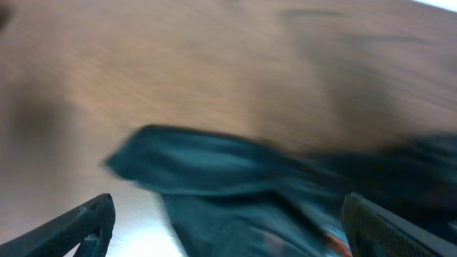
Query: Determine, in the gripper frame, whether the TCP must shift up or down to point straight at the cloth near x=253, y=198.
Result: Down.
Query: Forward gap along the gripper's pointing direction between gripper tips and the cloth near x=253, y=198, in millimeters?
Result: 137 millimeters.
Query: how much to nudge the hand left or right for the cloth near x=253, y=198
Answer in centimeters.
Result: 3.0 centimeters right.
